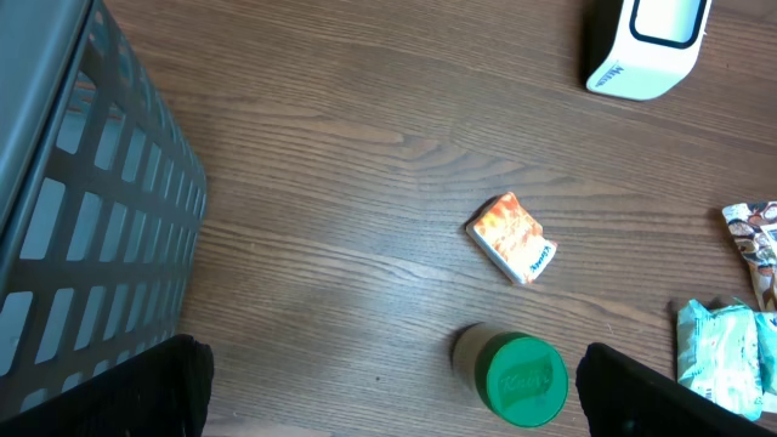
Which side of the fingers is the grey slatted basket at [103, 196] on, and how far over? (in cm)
Left: 11.5 cm

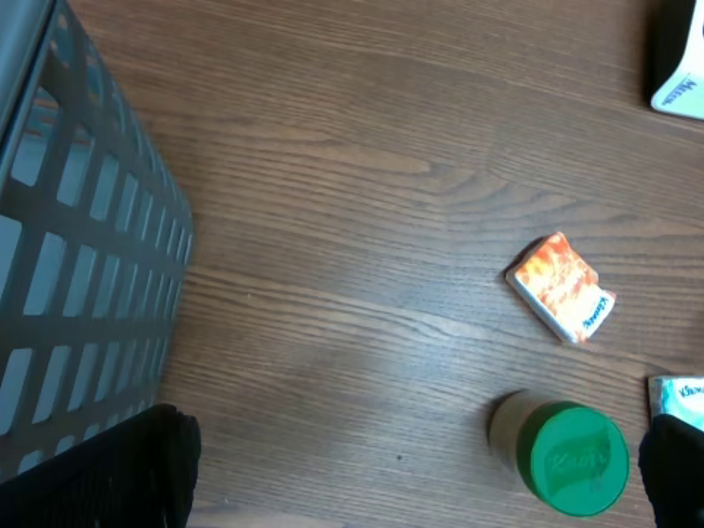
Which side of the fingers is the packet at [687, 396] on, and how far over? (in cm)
Right: 21.2 cm

